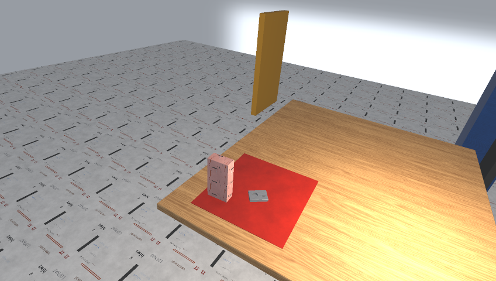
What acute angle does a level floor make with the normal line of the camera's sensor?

31°.

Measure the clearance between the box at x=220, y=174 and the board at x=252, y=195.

5.8 cm.

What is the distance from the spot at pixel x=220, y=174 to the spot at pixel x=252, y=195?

15.8 cm.

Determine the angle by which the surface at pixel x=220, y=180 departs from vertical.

0°.

